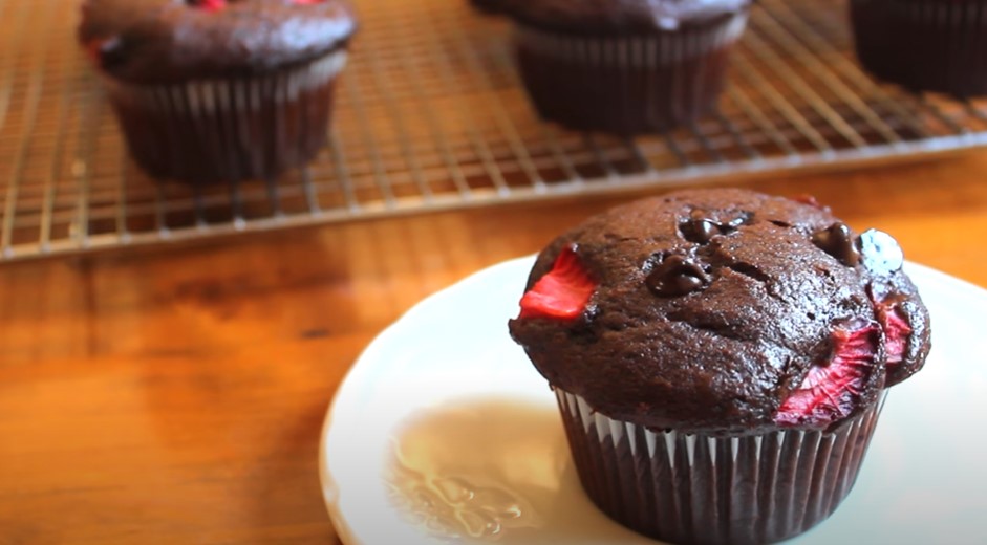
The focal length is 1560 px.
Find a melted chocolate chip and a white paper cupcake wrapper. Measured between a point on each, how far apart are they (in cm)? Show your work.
Melted chocolate chip: at (710, 224), depth ≈ 31.3 cm
White paper cupcake wrapper: at (228, 122), depth ≈ 45.9 cm
Gap across the image ≈ 12.7 cm
Depth gap = 45.9 - 31.3 = 14.6 cm
Straight-line distance = √(gap across the image² + depth gap²) = √(12.7² + 14.6²) = 19.4 cm
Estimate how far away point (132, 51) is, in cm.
43.9
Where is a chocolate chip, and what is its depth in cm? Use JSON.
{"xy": [677, 277], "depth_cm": 29.6}
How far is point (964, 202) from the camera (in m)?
0.44
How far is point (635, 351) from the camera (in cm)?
29.0
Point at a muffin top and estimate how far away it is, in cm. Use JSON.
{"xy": [723, 312], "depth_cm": 29.2}
